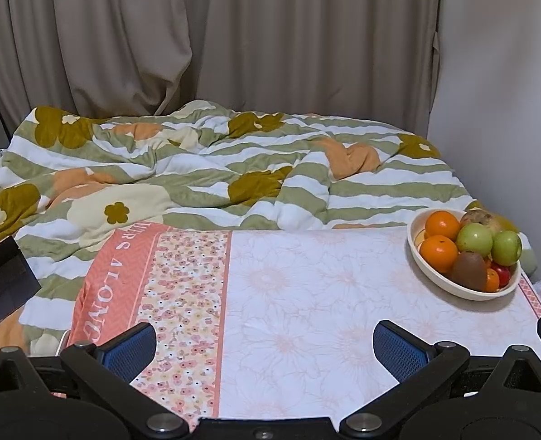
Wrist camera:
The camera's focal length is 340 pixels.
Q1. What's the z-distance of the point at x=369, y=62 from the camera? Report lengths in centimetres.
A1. 141.6 centimetres.

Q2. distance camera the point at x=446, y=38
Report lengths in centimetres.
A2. 116.3 centimetres.

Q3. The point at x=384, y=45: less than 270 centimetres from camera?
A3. Yes.

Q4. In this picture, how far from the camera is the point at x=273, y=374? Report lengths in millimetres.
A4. 323 millimetres.

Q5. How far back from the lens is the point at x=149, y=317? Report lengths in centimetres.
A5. 37.3 centimetres.

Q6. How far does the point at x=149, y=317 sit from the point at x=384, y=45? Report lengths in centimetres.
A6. 150.7 centimetres.

